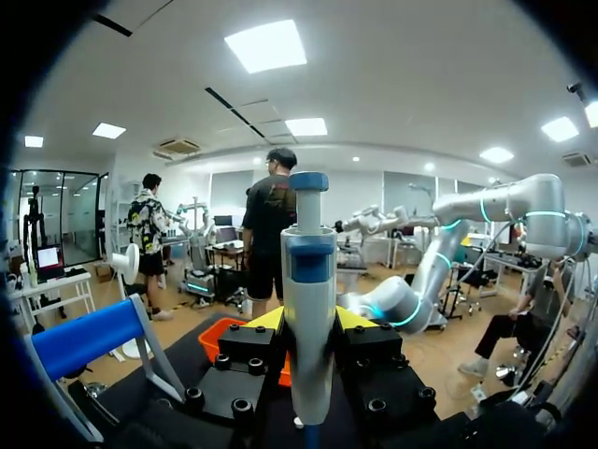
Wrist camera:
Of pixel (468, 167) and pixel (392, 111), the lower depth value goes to pixel (392, 111).
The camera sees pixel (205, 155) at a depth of 3.9 m.
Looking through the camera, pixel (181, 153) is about 3.6 m away.
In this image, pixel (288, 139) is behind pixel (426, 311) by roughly 3.0 m.
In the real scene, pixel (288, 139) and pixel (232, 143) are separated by 1.2 m, point to point.
